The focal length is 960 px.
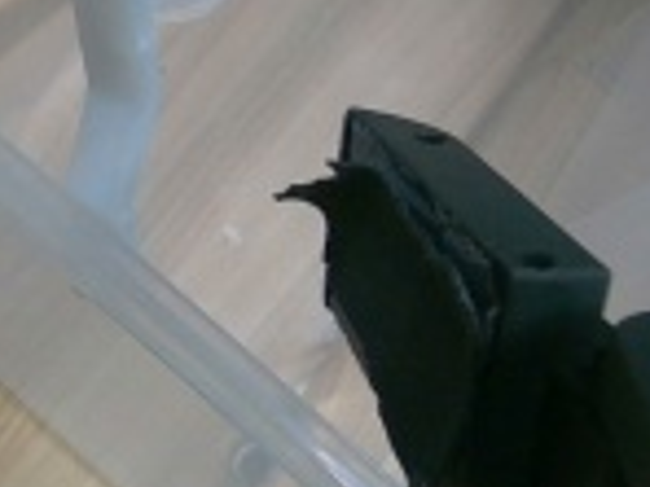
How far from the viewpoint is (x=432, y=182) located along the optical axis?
9.9 centimetres

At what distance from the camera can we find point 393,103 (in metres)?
0.308

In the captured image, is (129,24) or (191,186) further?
(191,186)

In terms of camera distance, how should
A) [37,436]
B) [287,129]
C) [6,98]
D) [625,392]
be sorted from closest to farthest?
[625,392], [37,436], [6,98], [287,129]

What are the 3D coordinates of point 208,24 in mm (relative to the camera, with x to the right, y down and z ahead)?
(-35, -66, 287)

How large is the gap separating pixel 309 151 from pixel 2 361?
0.116 metres

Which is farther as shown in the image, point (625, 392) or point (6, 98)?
point (6, 98)

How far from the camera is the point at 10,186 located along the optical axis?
0.135 metres

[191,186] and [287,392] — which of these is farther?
[191,186]

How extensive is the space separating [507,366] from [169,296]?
0.213ft

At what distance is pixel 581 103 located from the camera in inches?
13.59

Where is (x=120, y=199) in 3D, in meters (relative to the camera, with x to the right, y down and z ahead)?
(-0.030, -0.006, 0.138)

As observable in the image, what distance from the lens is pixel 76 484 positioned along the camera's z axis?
22.3 centimetres

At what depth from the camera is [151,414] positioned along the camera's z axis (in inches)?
7.31

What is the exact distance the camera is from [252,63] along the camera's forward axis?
0.289m

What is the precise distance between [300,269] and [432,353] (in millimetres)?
180

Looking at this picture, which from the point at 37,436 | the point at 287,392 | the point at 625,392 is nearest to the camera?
the point at 625,392

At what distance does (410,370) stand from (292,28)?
21.9 centimetres

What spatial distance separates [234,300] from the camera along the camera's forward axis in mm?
259

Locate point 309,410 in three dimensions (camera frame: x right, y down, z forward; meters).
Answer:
(-0.003, 0.024, 0.143)

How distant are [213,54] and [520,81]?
10.8 cm

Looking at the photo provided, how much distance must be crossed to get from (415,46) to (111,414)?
0.174 m

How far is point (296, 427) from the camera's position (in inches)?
5.61
